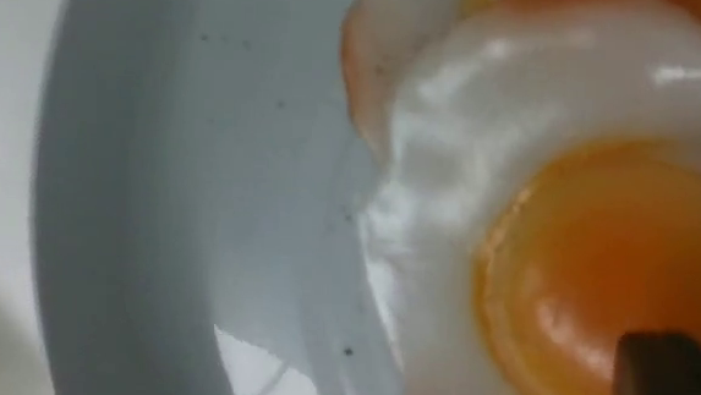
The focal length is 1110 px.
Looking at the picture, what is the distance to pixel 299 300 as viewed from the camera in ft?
0.577

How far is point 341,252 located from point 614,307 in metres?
0.052

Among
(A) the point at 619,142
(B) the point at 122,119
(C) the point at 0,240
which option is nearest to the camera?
(A) the point at 619,142

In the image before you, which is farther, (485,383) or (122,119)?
(122,119)

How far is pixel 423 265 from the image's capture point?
144mm

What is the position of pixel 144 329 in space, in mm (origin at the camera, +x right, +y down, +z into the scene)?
(-34, 22, 185)

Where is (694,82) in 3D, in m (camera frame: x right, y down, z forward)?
(0.039, -0.013, 0.123)

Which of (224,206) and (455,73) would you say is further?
(224,206)

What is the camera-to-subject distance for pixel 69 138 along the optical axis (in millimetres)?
171

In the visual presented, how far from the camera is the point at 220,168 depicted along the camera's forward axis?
0.175m

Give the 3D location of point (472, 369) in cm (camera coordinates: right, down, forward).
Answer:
(1.6, 2.2, 14.4)

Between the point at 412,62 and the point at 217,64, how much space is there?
0.040 metres

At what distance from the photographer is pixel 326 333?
175 mm

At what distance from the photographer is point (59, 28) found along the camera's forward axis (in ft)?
0.531

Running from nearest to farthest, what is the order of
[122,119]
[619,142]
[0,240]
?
[619,142] → [122,119] → [0,240]

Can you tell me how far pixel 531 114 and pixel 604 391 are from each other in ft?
0.112

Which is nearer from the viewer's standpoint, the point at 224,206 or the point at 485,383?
the point at 485,383

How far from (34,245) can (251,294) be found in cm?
3.4

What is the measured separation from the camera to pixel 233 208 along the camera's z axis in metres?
0.177

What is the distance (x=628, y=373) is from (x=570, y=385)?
31 millimetres

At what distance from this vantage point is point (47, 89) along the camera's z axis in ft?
0.544

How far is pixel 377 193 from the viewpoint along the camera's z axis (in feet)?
0.476

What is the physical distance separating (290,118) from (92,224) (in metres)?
0.037
